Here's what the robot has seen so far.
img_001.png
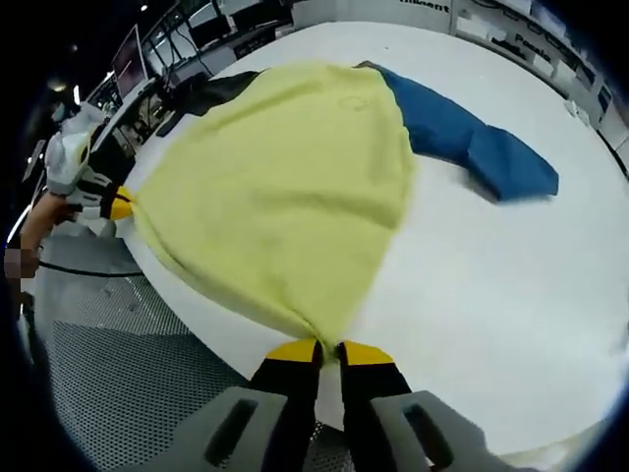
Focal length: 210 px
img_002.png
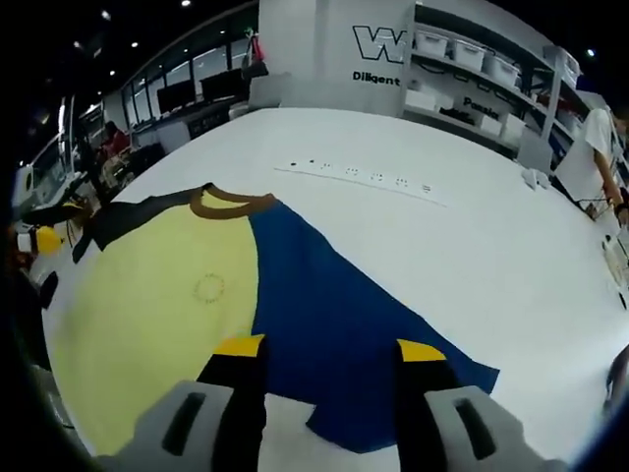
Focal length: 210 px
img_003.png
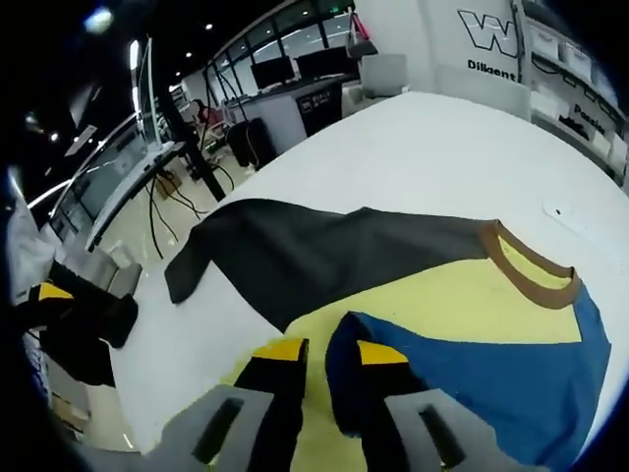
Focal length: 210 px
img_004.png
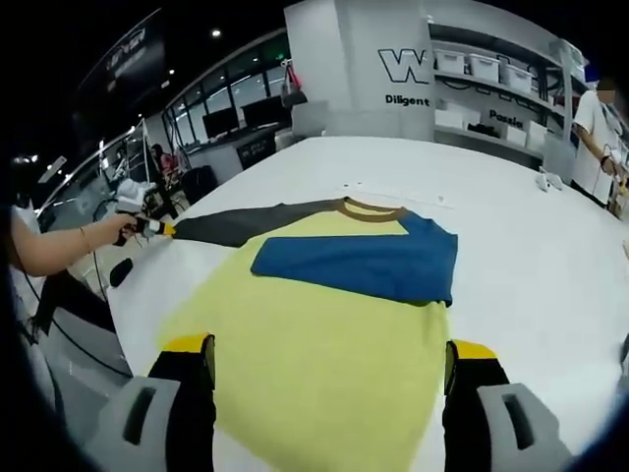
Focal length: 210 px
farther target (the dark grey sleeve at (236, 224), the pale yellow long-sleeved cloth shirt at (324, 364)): the dark grey sleeve
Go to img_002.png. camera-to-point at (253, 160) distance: 14.3 inches
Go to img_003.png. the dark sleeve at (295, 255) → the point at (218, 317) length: 4.0 inches
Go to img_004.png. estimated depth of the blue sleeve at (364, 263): 11.4 inches
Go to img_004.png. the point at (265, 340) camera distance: 8.6 inches
